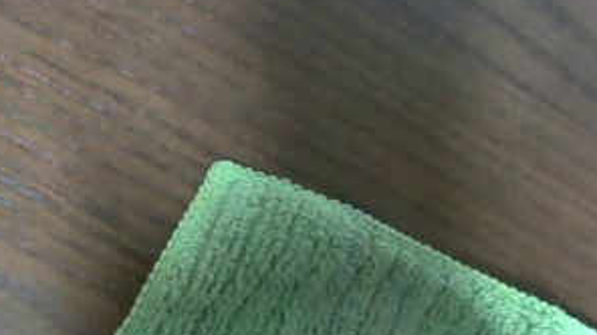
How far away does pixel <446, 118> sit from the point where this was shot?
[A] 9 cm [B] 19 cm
B
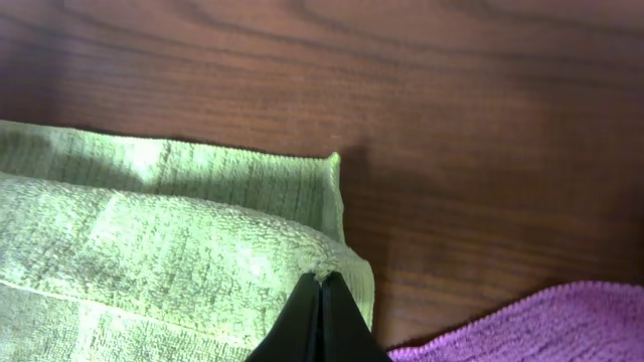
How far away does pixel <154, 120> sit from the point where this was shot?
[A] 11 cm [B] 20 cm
B
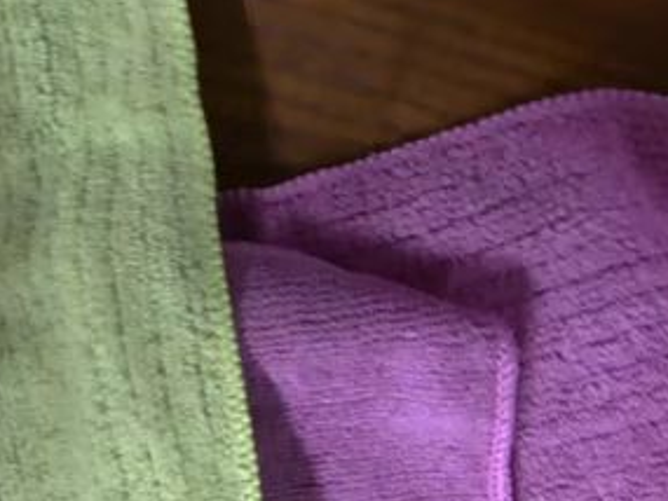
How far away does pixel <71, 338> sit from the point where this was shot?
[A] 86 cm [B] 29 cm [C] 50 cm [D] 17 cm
D
